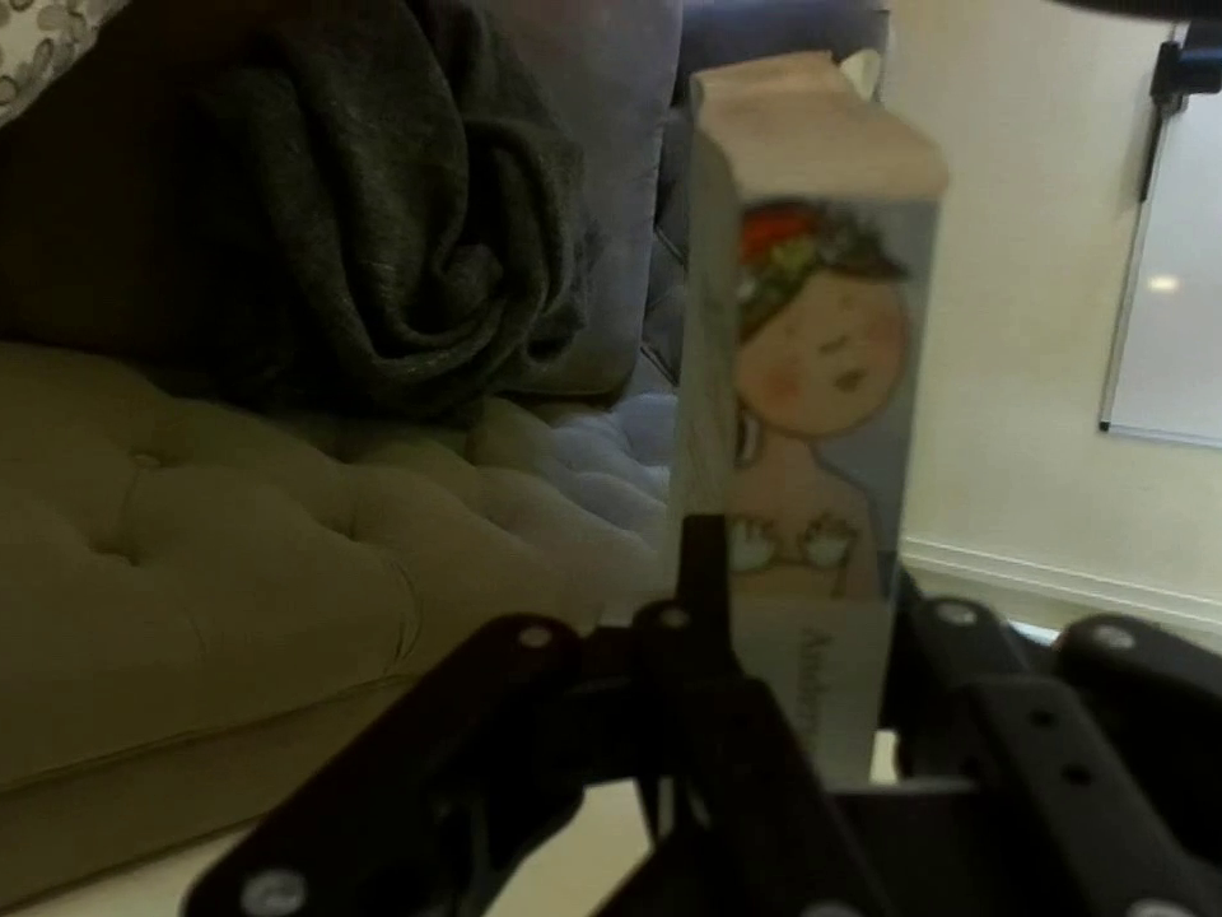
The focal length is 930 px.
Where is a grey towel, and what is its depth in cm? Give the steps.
Pixel: (390, 208)
Endpoints: (196, 210), (582, 210)
Size in the image = 582 − 196 = 386 px
Actual size ≈ 30.6 cm
Depth = focal length × actual size ÷ size in the image = 930 × 30.6 ÷ 386 = 73.7 cm
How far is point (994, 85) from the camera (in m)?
2.138
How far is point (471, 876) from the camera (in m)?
0.095
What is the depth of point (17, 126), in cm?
63.2
